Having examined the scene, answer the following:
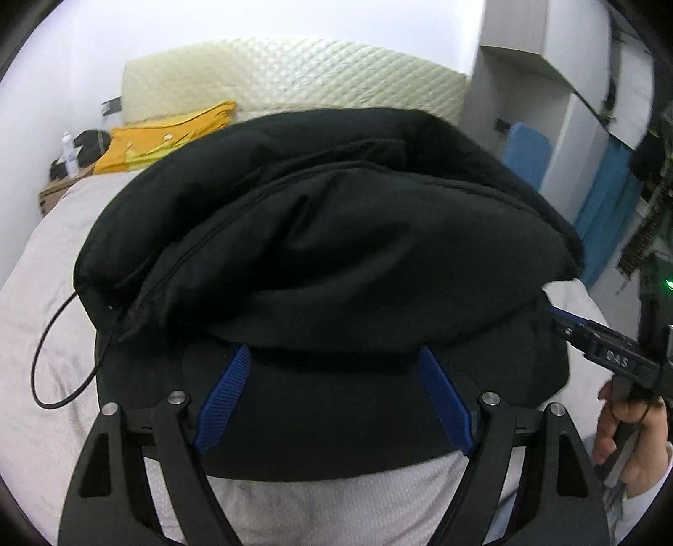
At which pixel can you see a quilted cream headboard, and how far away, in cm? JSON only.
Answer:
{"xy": [295, 80], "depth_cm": 87.3}

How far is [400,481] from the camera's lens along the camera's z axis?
0.667ft

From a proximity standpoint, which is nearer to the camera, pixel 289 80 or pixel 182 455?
pixel 182 455

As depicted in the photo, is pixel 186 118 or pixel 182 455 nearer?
pixel 182 455

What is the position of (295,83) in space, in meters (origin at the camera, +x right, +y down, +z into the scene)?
(-0.168, -0.845, 0.884)

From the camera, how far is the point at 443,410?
7.9cm

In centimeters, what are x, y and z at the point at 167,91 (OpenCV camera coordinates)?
(-73.9, -82.3, 73.6)

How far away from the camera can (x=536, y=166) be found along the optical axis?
0.892 m

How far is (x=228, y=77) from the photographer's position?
787mm

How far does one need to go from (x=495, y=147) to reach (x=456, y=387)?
176.2cm

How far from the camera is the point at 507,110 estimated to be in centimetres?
106.6

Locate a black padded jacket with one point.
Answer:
(337,235)

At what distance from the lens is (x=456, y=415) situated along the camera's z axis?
0.068m

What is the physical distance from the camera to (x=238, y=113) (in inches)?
35.86

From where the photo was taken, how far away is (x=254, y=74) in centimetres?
81.1

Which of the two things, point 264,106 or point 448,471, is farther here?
point 264,106

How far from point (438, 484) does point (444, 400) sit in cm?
22.3

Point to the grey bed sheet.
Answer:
[38,303]

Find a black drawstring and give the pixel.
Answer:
(34, 364)

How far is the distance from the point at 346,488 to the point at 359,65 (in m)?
1.336

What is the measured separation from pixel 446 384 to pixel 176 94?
4.290 ft

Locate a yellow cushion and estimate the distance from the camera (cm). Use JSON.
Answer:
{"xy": [168, 139], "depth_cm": 74.8}
